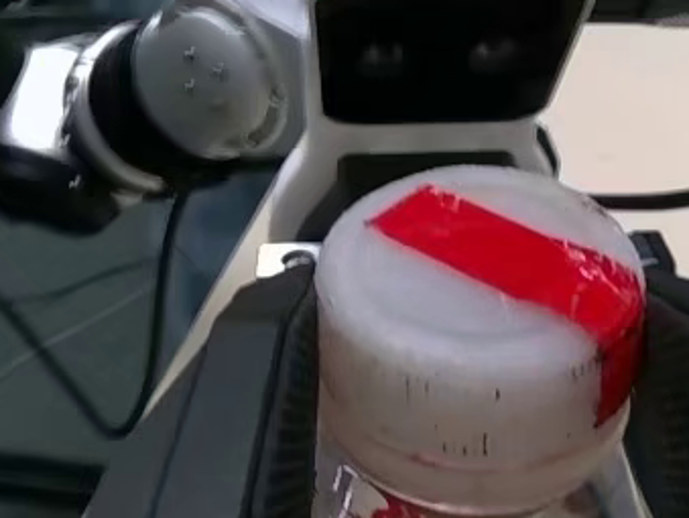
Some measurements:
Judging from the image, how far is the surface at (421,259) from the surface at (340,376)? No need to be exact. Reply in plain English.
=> It's about 17 mm.
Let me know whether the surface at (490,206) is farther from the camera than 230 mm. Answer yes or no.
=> no
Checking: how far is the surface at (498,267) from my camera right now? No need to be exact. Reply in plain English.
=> 92 mm.
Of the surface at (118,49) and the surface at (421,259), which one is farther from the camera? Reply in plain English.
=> It would be the surface at (118,49).
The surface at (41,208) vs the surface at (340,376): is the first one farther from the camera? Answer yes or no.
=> yes
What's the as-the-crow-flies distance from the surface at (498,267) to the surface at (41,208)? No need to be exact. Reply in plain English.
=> I get 267 mm.
